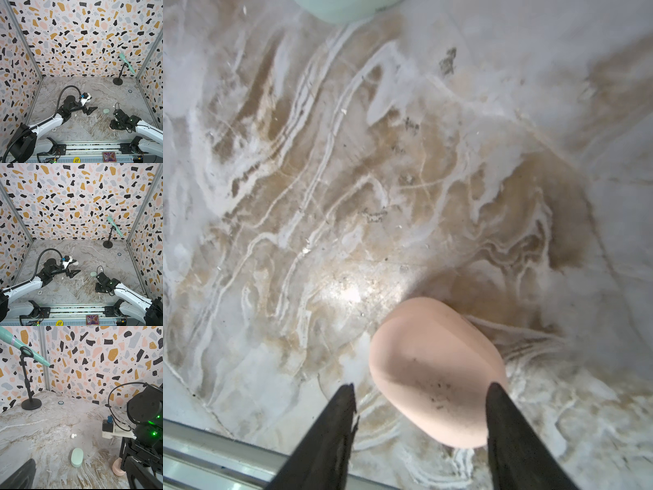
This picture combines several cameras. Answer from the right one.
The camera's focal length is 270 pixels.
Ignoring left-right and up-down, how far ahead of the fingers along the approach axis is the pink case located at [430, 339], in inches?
0.5 inches
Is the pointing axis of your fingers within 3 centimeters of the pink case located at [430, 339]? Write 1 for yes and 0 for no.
1
